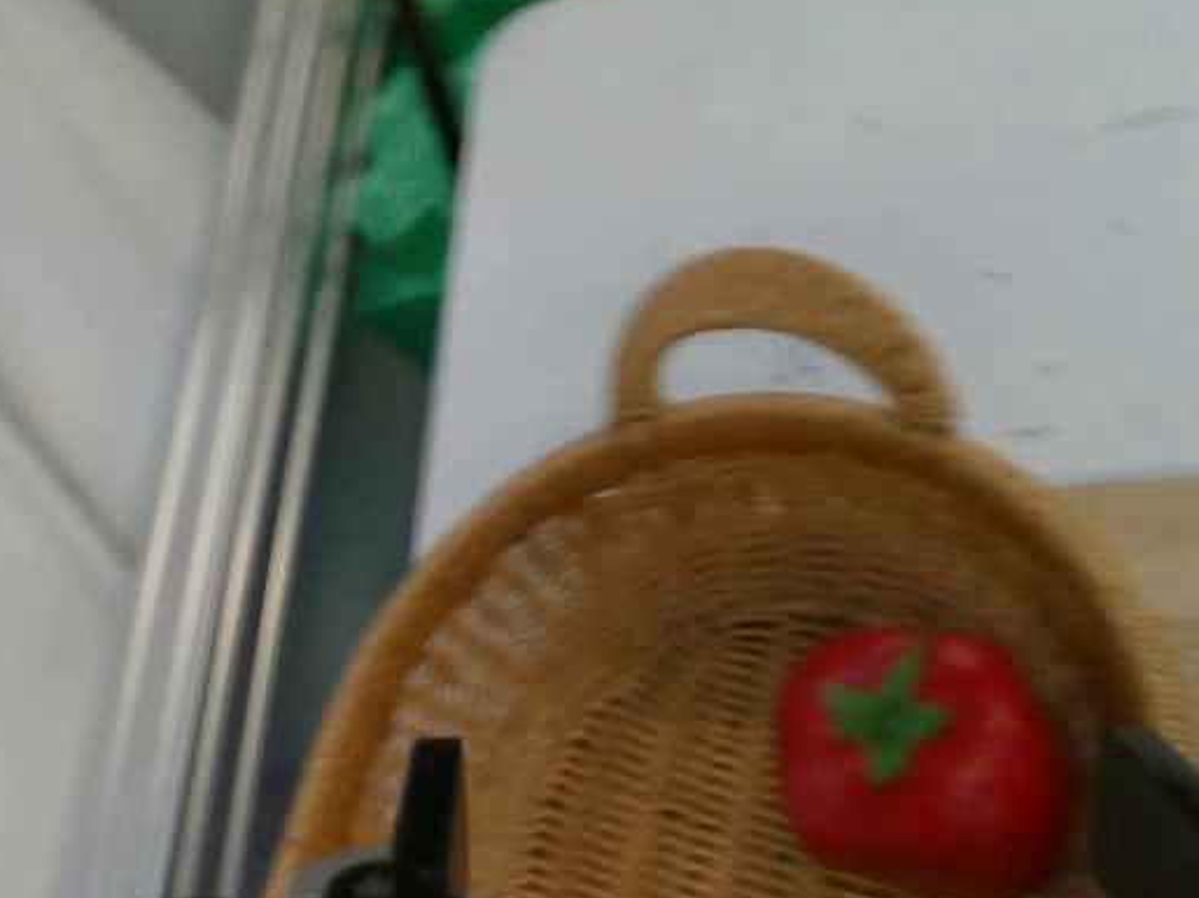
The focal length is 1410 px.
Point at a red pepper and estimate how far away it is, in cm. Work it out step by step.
Position in the image: (922, 756)
Endpoints: (775, 766), (1076, 766)
Size in pixels = 1076 − 775 = 301 px
Real size ≈ 7.9 cm
Distance = focal length × real size / size in pixels = 1410 × 7.9 / 301 = 37.0 cm
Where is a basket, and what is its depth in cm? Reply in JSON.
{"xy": [533, 700], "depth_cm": 50.5}
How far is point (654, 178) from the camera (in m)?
0.63
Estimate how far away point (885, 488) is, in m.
0.43
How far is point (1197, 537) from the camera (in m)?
0.43
